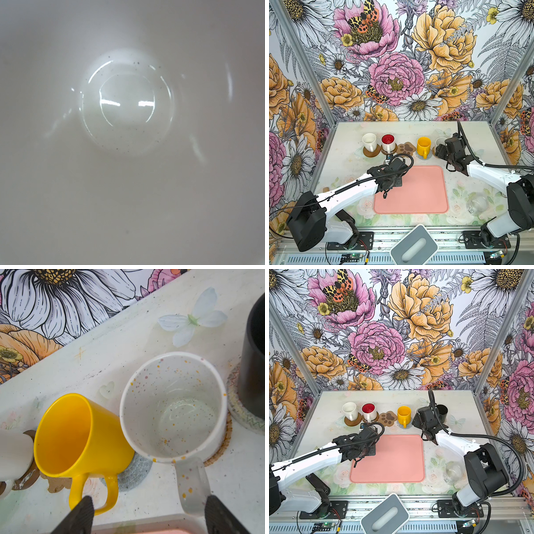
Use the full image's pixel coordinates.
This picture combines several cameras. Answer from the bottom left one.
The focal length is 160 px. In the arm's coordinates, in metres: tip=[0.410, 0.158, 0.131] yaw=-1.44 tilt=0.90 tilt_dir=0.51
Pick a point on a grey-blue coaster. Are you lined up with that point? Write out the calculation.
Grey-blue coaster: pixel (135, 472)
Spot straight below the gripper: (189, 489)
Error right in the picture ≈ -0.072 m
Error up in the picture ≈ 0.020 m
Picture right, in the arm's axes = (cos(yaw), sin(yaw)) = (cos(-1.44), sin(-1.44)) = (0.130, -0.991)
Picture up, in the arm's axes = (-sin(yaw), cos(yaw)) = (0.991, 0.130)
Move = error right * picture right + error up * picture up = -0.072 * (0.130, -0.991) + 0.020 * (0.991, 0.130) = (0.010, 0.074) m
Target = tip + move = (0.410, 0.158) + (0.010, 0.074) = (0.420, 0.232) m
Distance to move = sqrt(0.010^2 + 0.074^2) = 0.075 m
Lined up (within 0.02 m)? 0.075 >= 0.02, so no
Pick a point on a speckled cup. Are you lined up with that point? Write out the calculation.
Speckled cup: pixel (172, 404)
Spot straight below the gripper: (189, 489)
Error right in the picture ≈ -0.011 m
Error up in the picture ≈ 0.101 m
Picture right, in the arm's axes = (cos(yaw), sin(yaw)) = (cos(-1.44), sin(-1.44)) = (0.130, -0.991)
Picture up, in the arm's axes = (-sin(yaw), cos(yaw)) = (0.991, 0.130)
Move = error right * picture right + error up * picture up = -0.011 * (0.130, -0.991) + 0.101 * (0.991, 0.130) = (0.099, 0.024) m
Target = tip + move = (0.410, 0.158) + (0.099, 0.024) = (0.509, 0.182) m
Distance to move = sqrt(0.099^2 + 0.024^2) = 0.102 m
Lined up (within 0.02 m)? 0.102 >= 0.02, so no
